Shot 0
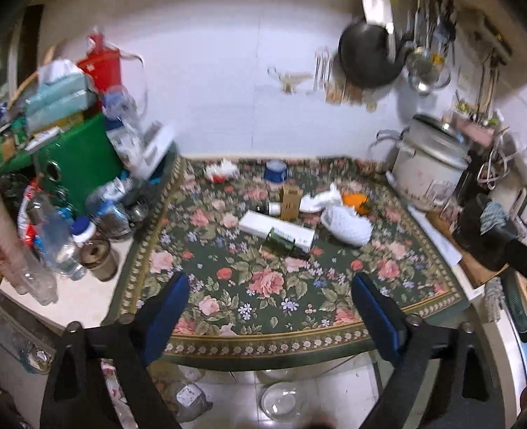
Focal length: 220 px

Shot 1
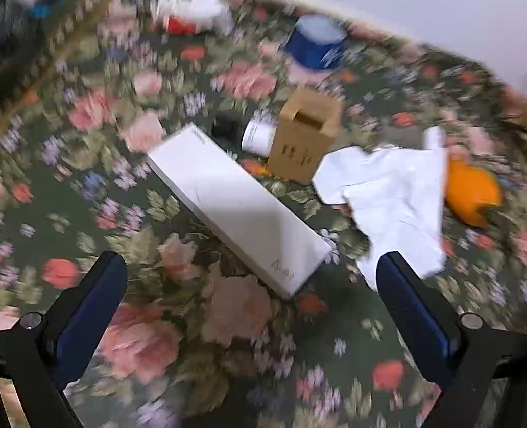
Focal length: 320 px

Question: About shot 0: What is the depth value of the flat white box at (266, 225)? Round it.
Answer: Depth: 46 centimeters.

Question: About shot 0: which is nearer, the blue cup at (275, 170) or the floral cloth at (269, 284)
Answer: The floral cloth.

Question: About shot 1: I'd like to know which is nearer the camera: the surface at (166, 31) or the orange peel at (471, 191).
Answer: The orange peel at (471, 191) is closer.

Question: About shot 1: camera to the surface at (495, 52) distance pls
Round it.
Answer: 30 centimeters from the camera.

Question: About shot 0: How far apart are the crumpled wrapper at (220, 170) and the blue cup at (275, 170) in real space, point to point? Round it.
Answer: Close to 15 centimeters.

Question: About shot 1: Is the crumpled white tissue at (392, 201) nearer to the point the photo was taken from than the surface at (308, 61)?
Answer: Yes.

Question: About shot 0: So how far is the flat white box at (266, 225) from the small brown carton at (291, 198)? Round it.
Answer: ~8 centimeters

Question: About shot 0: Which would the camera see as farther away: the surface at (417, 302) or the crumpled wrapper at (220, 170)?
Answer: I think the crumpled wrapper at (220, 170).

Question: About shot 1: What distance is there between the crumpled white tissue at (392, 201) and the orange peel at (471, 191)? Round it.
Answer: About 10 centimeters, straight-line.

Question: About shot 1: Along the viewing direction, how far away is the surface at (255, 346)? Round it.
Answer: The camera is 21 centimeters from the surface at (255, 346).

